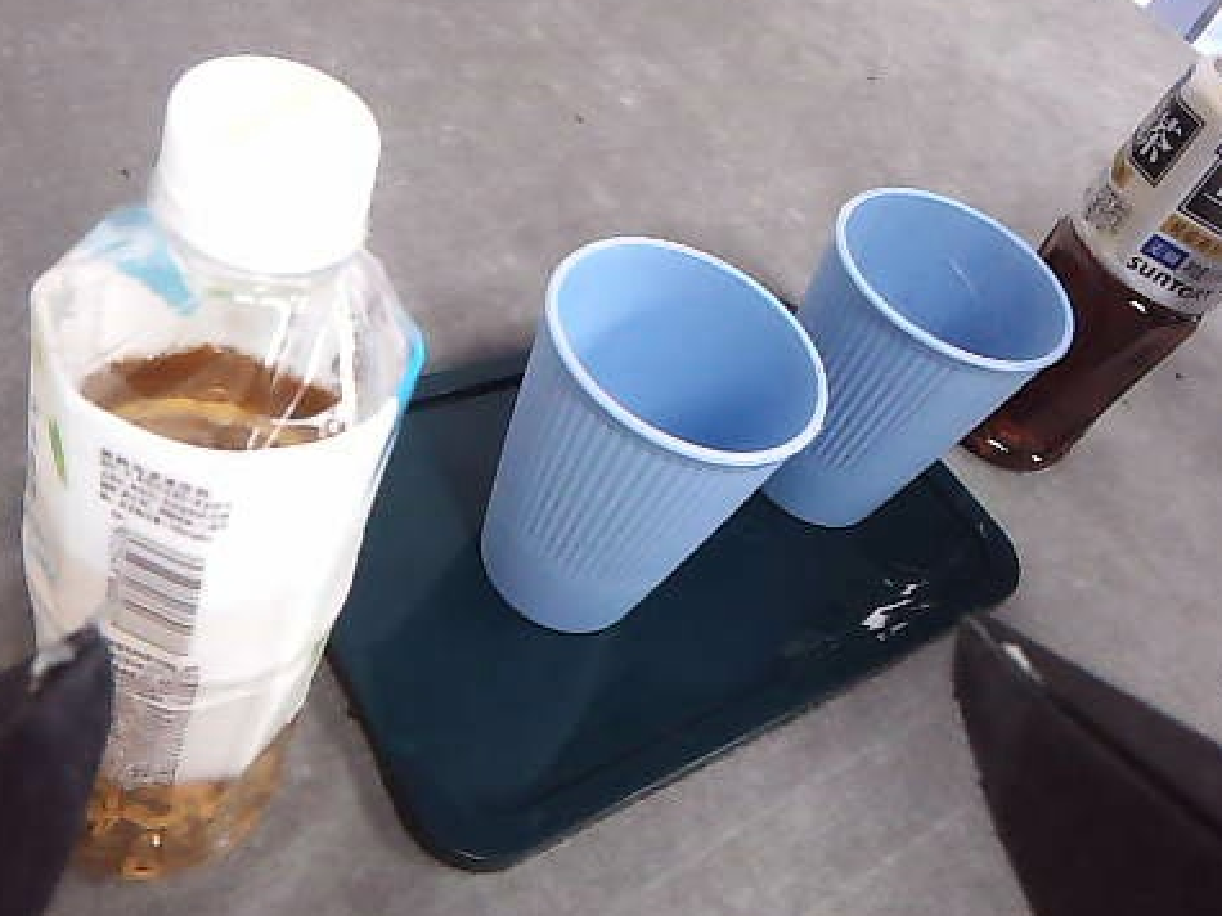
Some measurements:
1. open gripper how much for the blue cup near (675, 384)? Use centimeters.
Best guess: 7.2 centimeters.
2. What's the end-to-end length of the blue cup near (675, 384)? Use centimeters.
I'd say 11.9 centimeters.
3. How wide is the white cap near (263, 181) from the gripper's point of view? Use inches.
About 1.1 inches, judging by the image.
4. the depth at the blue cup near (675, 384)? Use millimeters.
Estimated at 370 millimeters.
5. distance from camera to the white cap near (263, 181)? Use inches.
It's roughly 6.3 inches from the lens.
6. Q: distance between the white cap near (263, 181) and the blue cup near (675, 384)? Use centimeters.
Around 22.7 centimeters.
